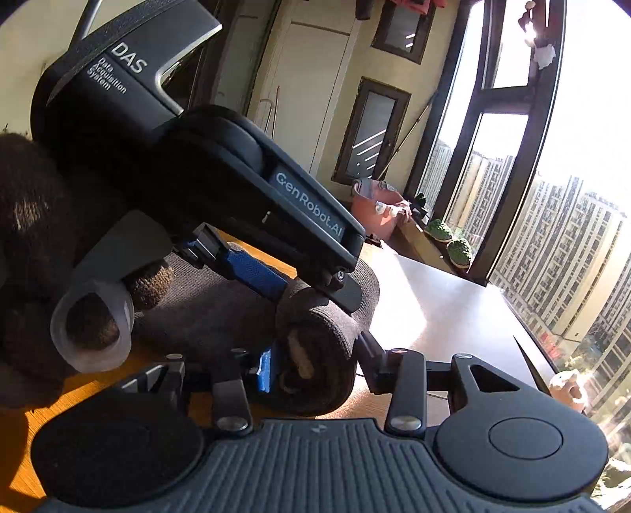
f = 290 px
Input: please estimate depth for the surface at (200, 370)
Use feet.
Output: About 0.3 ft.
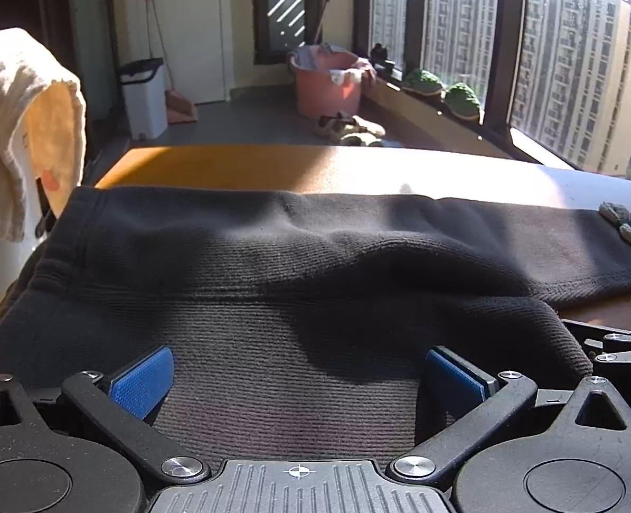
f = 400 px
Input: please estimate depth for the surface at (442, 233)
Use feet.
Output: About 0.7 ft.
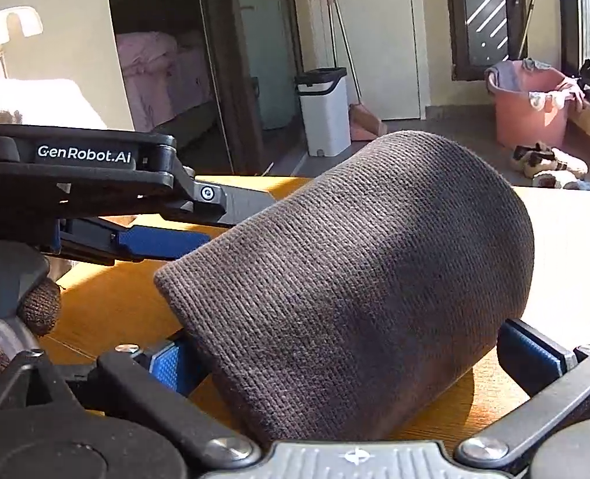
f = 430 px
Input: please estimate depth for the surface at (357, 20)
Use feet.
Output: About 7.2 ft.
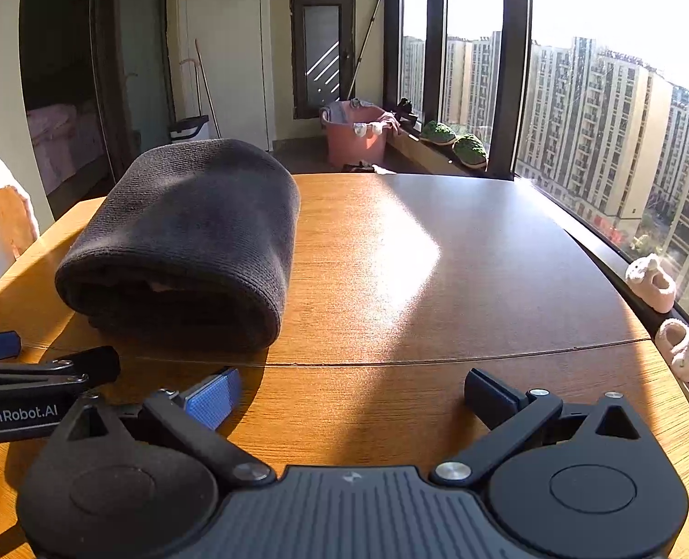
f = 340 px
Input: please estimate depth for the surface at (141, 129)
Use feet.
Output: About 5.7 ft.
